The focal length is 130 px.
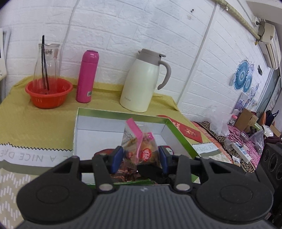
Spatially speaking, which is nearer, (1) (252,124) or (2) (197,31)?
(2) (197,31)

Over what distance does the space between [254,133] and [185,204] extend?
1486 millimetres

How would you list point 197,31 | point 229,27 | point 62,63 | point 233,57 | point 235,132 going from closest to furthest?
point 62,63, point 197,31, point 229,27, point 233,57, point 235,132

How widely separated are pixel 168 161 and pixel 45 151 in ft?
0.881

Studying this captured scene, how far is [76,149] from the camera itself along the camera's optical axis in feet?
0.872

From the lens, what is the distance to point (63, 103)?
403 mm

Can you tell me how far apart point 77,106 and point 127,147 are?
1.194ft

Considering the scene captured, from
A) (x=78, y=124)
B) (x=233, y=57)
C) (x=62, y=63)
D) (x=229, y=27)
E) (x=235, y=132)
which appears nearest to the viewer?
(x=78, y=124)

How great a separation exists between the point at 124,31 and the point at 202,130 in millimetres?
735

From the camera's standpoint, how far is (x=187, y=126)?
1.918 ft

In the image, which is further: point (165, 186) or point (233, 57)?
point (233, 57)

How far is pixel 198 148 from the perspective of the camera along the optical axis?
1.473ft

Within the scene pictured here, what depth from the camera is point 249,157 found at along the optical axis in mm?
667

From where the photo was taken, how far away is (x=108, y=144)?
0.325 metres

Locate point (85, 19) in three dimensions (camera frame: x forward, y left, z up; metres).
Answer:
(0.362, 0.230, 0.373)

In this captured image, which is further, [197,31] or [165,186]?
[197,31]

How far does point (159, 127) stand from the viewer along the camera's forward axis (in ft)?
1.395

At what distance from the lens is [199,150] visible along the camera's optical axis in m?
0.446

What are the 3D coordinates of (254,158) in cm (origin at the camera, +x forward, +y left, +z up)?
(74.6, -87.5, -33.3)

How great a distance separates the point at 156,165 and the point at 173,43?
60.9 centimetres

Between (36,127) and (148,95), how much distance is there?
427 mm

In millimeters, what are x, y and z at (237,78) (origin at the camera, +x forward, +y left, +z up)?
(941, -846, 354)

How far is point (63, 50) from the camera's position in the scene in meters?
0.395
